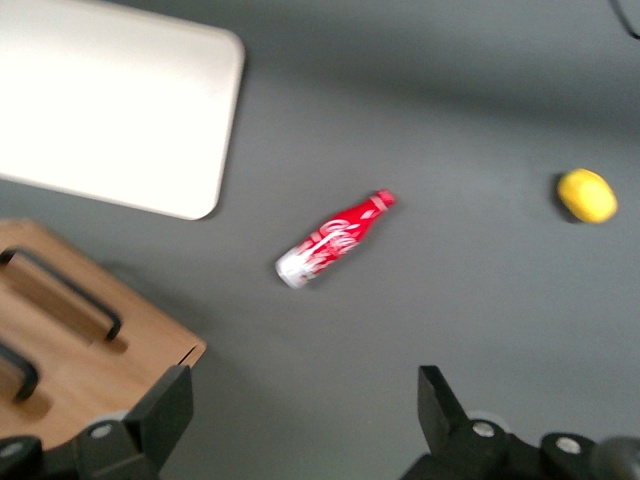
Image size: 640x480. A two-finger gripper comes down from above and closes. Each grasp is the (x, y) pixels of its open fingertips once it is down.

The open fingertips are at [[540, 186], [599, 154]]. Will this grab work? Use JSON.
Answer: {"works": false, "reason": "slips"}

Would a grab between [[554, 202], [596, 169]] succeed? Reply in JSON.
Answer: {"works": true}

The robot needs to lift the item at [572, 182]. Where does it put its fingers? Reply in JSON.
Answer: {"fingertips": [[559, 217], [607, 172]]}

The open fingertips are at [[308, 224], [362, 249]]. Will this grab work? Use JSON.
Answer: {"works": true}

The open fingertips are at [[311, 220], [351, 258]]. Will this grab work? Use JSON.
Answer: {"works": true}

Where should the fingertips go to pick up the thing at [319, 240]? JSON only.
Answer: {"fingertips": [[320, 216], [351, 254]]}

